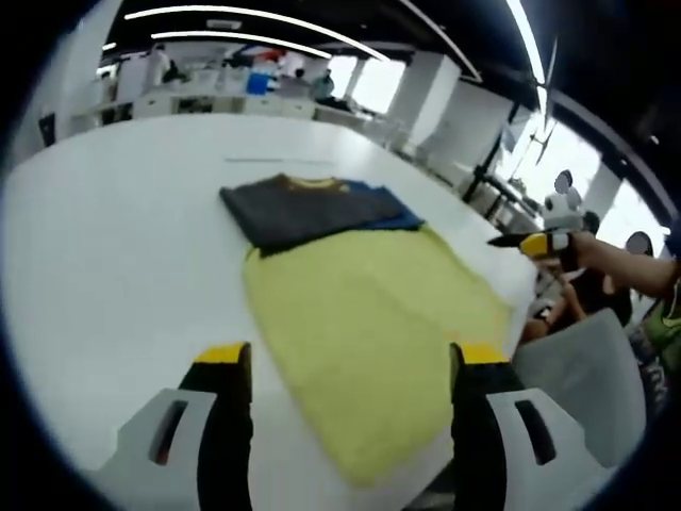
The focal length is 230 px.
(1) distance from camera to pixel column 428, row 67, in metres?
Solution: about 3.07 metres
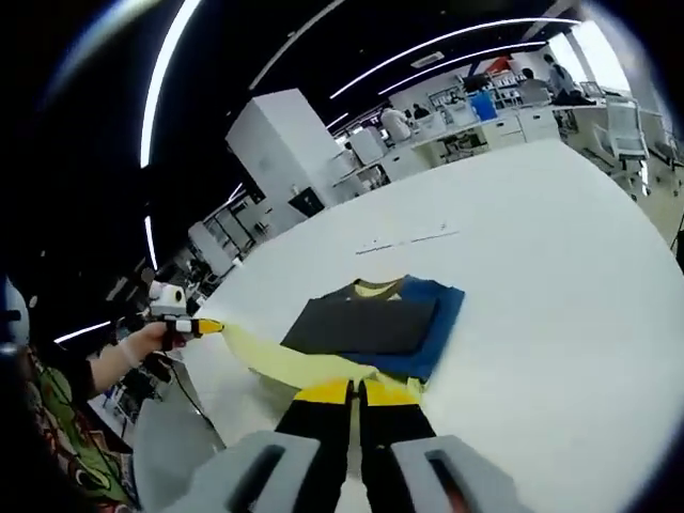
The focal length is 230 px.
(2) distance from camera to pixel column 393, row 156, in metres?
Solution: about 2.15 metres
